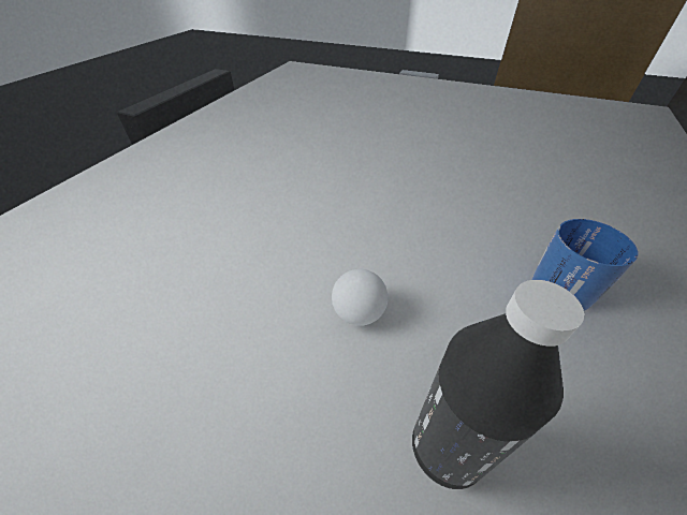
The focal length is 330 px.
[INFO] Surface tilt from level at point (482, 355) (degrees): 64
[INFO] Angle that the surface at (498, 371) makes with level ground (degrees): 64
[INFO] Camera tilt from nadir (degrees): 45
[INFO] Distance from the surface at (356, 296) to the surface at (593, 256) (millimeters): 318
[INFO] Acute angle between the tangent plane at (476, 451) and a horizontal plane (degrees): 90
